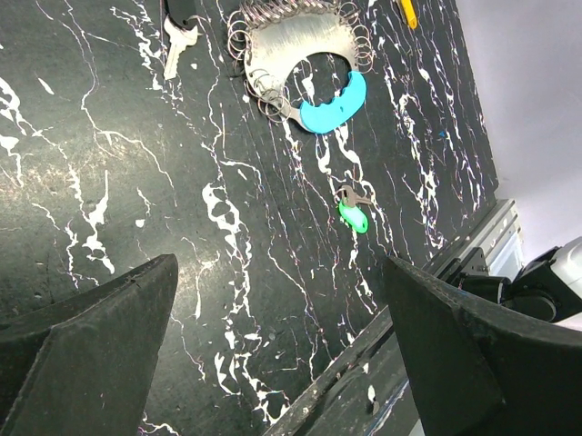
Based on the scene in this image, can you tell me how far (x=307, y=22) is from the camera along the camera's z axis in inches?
13.85

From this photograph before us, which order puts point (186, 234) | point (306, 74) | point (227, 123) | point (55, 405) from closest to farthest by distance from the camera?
point (55, 405) → point (186, 234) → point (227, 123) → point (306, 74)

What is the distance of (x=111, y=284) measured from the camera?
0.106m

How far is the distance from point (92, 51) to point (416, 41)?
43.6 cm

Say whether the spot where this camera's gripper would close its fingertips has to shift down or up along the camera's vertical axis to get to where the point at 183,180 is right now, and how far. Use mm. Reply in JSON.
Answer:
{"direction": "up", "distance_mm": 48}

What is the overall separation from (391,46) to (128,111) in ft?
1.168

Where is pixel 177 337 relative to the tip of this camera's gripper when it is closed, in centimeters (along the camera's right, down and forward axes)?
(-7.2, 6.3, 9.7)

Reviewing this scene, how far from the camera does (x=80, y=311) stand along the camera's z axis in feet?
0.281

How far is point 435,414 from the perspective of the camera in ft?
0.331

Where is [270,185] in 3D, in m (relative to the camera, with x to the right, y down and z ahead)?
(-0.012, -0.030, 0.309)

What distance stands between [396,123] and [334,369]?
0.300 metres

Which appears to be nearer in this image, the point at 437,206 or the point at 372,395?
the point at 372,395

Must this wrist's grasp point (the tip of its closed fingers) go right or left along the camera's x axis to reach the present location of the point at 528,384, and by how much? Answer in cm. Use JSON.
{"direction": "right", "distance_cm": 4.6}

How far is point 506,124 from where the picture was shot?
637 millimetres

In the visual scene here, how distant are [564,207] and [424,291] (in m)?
0.706

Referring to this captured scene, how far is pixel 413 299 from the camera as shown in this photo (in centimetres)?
11.7

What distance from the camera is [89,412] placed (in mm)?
83

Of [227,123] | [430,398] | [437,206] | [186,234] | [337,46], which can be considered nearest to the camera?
[430,398]

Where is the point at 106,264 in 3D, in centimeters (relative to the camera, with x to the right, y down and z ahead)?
(-11.1, 2.7, 22.1)

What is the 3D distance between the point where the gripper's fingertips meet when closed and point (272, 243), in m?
0.157

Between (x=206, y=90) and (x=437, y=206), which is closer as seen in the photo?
(x=206, y=90)

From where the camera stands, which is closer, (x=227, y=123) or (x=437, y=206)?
(x=227, y=123)

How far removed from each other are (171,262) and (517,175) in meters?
0.718

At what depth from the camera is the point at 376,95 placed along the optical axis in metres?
0.422

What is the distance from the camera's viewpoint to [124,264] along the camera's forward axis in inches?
8.95

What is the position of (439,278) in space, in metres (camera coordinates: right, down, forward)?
(0.220, 0.081, 0.502)
